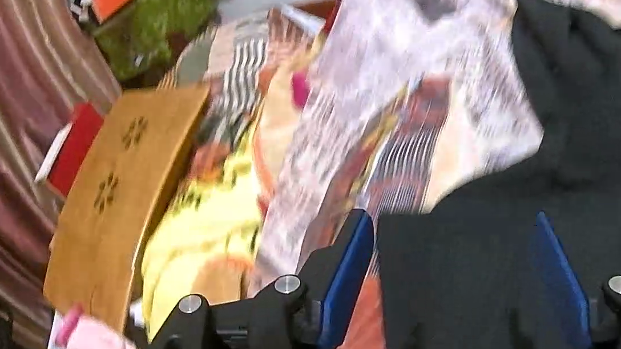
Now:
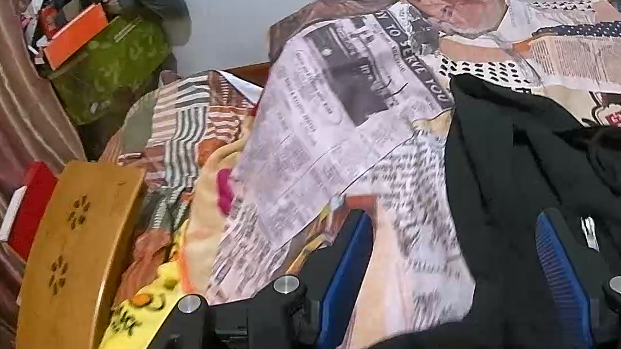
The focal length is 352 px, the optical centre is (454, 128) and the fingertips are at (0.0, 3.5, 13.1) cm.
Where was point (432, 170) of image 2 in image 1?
[501, 52]
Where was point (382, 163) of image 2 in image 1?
[453, 53]
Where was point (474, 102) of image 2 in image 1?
[536, 1]
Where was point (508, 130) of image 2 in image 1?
[566, 19]
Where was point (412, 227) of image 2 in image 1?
[482, 101]
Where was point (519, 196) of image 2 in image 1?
[577, 66]
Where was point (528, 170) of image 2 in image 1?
[582, 50]
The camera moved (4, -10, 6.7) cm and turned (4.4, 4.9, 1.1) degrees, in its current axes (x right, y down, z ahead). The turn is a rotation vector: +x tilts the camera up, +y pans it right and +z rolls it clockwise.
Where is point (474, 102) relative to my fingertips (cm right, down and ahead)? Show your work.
In image 1: (536, 1)
Lens distortion: too large to triangulate
Depth ≈ 34.5 cm
Right of the camera = (x − centre x) × depth ÷ focal length = (474 − 454) × 34.5 ÷ 352 = 2.0 cm
Down from the camera = (y − centre y) × depth ÷ focal length = (102 − 128) × 34.5 ÷ 352 = -2.5 cm
From the fingertips = (right, down, depth) − fingertips = (2.0, -2.5, 34.5) − (0.0, 3.5, 13.1) = (2.0, -6.0, 21.4) cm
Between the fingers? no
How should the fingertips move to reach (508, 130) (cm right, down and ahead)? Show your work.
In image 1: (566, 19)
Lens distortion: too large to triangulate
Depth ≈ 31.5 cm
Right of the camera = (x − centre x) × depth ÷ focal length = (508 − 454) × 31.5 ÷ 352 = 4.8 cm
Down from the camera = (y − centre y) × depth ÷ focal length = (130 − 128) × 31.5 ÷ 352 = 0.2 cm
From the fingertips = (right, down, depth) − fingertips = (4.8, 0.2, 31.5) − (0.0, 3.5, 13.1) = (4.8, -3.3, 18.4) cm
Between the fingers? no
